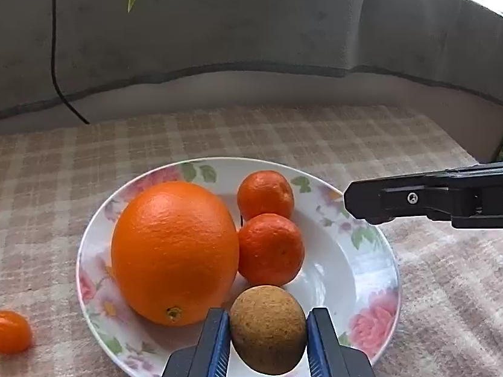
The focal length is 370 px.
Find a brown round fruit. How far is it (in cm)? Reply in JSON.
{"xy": [268, 330], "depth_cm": 10.4}
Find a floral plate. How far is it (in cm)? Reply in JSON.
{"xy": [373, 257], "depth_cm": 21.8}
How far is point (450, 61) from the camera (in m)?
0.472
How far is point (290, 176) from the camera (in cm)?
26.2
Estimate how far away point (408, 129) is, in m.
0.439
